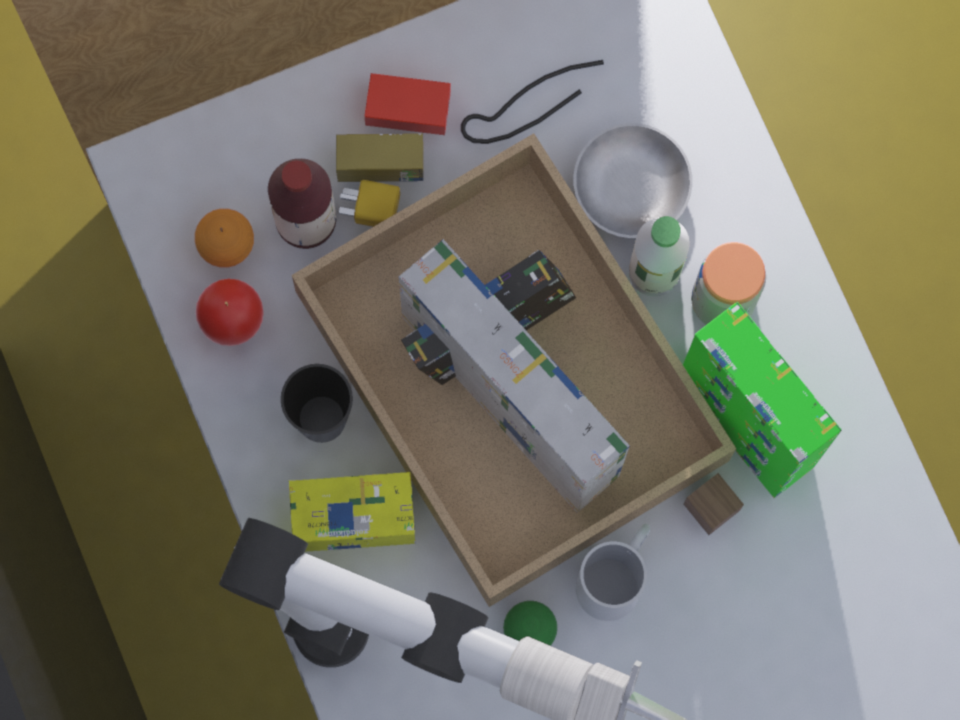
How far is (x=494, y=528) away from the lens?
286.6cm

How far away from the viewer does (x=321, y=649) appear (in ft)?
8.902

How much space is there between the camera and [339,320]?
9.555 ft

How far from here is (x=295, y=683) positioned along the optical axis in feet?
11.503

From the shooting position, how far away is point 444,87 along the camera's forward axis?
2937 mm

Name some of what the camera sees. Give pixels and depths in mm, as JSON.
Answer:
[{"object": "jar", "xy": [728, 281], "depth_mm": 2800}]

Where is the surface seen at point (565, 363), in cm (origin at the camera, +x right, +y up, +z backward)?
(9.2, -0.4, -290.5)

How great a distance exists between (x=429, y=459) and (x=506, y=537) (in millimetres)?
117

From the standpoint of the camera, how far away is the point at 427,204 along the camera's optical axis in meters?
2.866

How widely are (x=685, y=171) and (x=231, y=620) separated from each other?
97.1 centimetres

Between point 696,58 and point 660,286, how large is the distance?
0.277m

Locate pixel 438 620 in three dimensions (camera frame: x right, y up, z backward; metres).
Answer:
(-0.038, -0.242, -2.512)

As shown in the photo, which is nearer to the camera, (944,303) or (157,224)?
(157,224)

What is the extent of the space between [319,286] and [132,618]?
2.576 feet

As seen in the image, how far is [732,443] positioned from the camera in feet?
9.233

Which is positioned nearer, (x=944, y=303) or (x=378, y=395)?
(x=378, y=395)

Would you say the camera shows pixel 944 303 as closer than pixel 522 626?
No

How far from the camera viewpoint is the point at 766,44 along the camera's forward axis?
3.695 m
